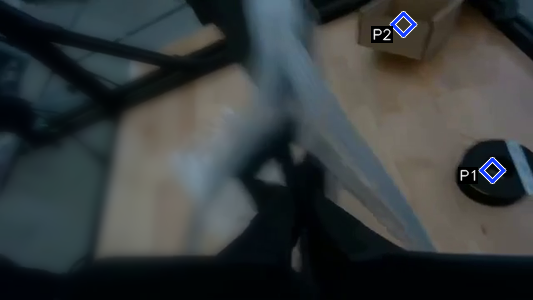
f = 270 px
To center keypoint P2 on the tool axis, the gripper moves 17.2 centimetres right and 8.9 centimetres up.
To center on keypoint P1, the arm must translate right.
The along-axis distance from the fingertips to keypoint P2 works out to 30.6 centimetres.
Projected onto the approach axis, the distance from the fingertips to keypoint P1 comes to 16.5 centimetres.
